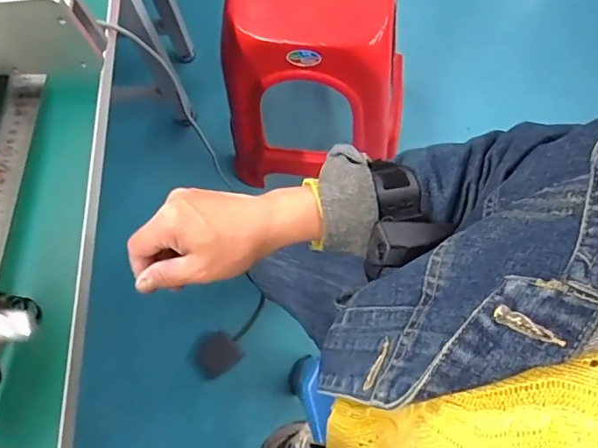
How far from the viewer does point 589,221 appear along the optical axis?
205 mm

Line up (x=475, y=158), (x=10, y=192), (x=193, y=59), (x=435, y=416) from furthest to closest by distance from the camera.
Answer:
(x=193, y=59) > (x=10, y=192) > (x=475, y=158) > (x=435, y=416)

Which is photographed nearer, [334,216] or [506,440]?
[506,440]

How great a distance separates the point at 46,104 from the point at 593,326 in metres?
0.501

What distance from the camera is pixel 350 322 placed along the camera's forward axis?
33.1cm

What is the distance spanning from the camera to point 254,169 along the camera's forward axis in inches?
48.17

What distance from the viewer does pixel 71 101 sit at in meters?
0.498

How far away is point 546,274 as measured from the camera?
21.2 centimetres

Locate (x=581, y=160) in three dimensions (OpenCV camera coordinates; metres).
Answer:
(0.145, -0.032, 0.245)

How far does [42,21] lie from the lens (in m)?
0.394

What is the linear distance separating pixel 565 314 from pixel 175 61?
4.660 ft

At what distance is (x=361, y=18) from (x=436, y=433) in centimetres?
98.5

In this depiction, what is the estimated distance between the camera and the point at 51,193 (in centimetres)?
48.2

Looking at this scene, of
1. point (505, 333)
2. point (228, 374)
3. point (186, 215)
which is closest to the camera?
point (505, 333)

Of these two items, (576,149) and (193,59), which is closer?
(576,149)

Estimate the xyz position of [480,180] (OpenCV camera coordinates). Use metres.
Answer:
(0.137, -0.033, 0.364)

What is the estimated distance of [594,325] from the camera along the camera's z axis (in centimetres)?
17.7

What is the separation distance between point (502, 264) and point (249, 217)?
17.4 centimetres

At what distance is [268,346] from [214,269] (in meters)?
0.836

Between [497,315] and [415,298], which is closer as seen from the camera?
[497,315]

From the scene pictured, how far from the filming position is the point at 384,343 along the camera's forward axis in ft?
0.900

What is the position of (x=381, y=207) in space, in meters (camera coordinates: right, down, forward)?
(0.061, -0.012, 0.361)

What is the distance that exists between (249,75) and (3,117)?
57.4 centimetres
